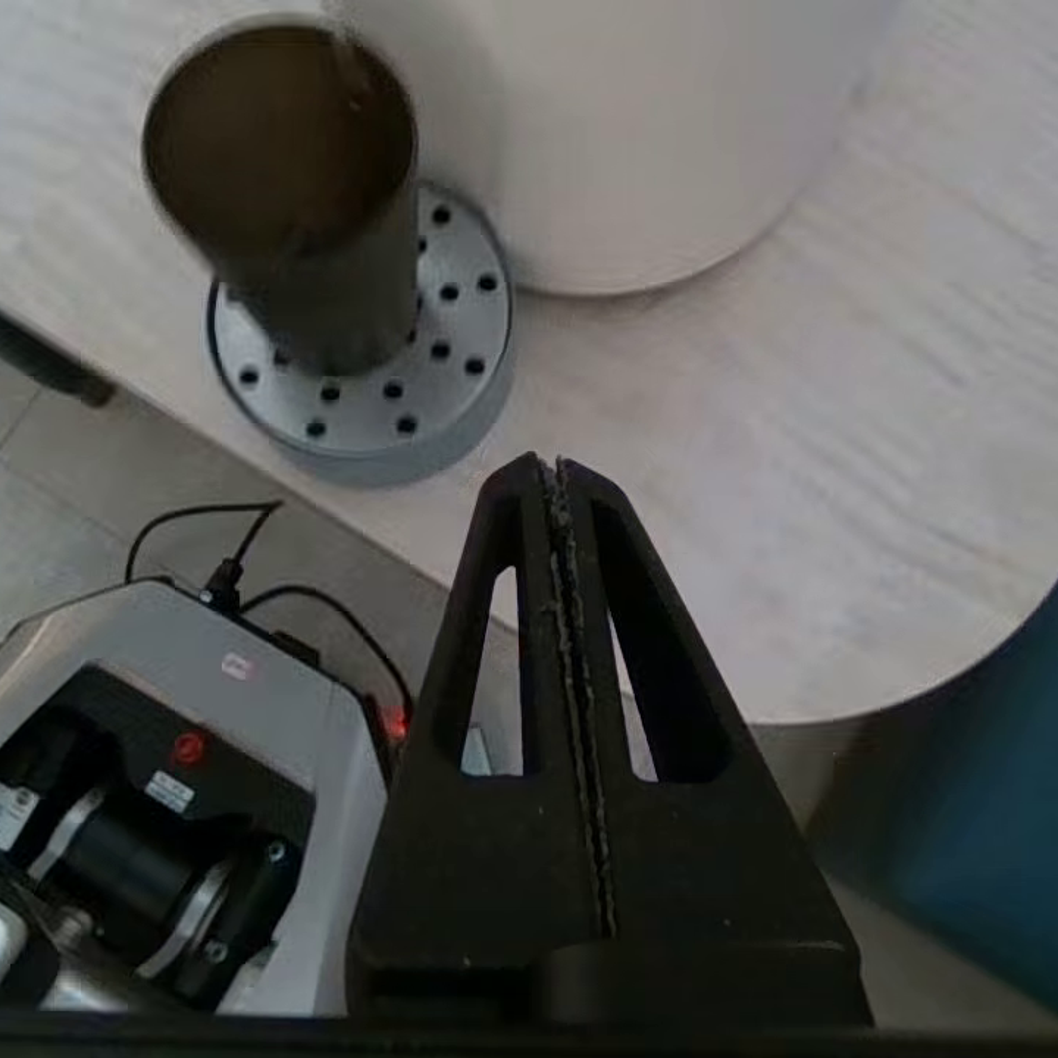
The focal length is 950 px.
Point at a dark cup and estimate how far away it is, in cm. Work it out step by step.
Pixel: (276, 122)
Endpoints: (158, 199), (415, 195)
Apparent size = sqrt((415 - 158)^2 + (199 - 195)^2) = 257 px
Real size: about 7.1 cm
Distance = focal length * real size / apparent size = 950 * 7.1 / 257 = 26.2 cm
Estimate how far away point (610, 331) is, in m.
0.410
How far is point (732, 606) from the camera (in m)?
0.386
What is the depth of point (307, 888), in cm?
89.9
